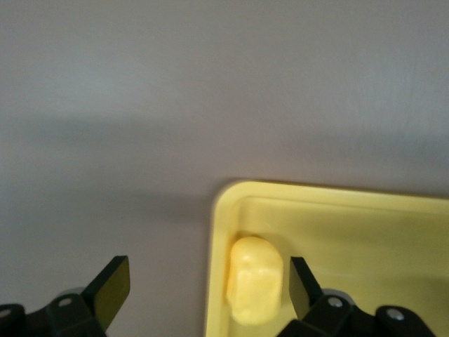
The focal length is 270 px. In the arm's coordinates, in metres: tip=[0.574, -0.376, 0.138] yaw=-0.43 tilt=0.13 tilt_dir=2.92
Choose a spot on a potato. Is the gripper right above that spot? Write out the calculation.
Potato: at (254, 288)
Where the gripper would land: (231, 217)
Offset right in the image ≈ 0.024 m
Offset up in the image ≈ -0.064 m
Image right, in the arm's axes = (cos(yaw), sin(yaw)) = (cos(-0.43), sin(-0.43)) = (0.909, -0.417)
Image up, in the arm's axes = (-sin(yaw), cos(yaw)) = (0.417, 0.909)
Move = offset right · image right + offset up · image up = 0.024 · (0.909, -0.417) + (-0.064) · (0.417, 0.909) = (-0.005, -0.068) m
New position = tip + move = (0.574, -0.376) + (-0.005, -0.068) = (0.569, -0.444) m
Length of the move = √((-0.005)² + (-0.068)²) = 0.068 m
Lined up (within 0.02 m)? 0.068 ≥ 0.02, so no
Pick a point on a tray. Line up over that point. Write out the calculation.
Tray: at (337, 200)
Where the gripper would land: (231, 217)
Offset right in the image ≈ 0.108 m
Offset up in the image ≈ 0.017 m
Image right, in the arm's axes = (cos(yaw), sin(yaw)) = (cos(-0.43), sin(-0.43)) = (0.909, -0.417)
Image up, in the arm's axes = (-sin(yaw), cos(yaw)) = (0.417, 0.909)
Move = offset right · image right + offset up · image up = 0.108 · (0.909, -0.417) + 0.017 · (0.417, 0.909) = (0.105, -0.030) m
New position = tip + move = (0.574, -0.376) + (0.105, -0.030) = (0.679, -0.406) m
Length of the move = √(0.105² + (-0.030)²) = 0.109 m
Lined up to begin with (within 0.02 m)? 0.109 ≥ 0.02, so no
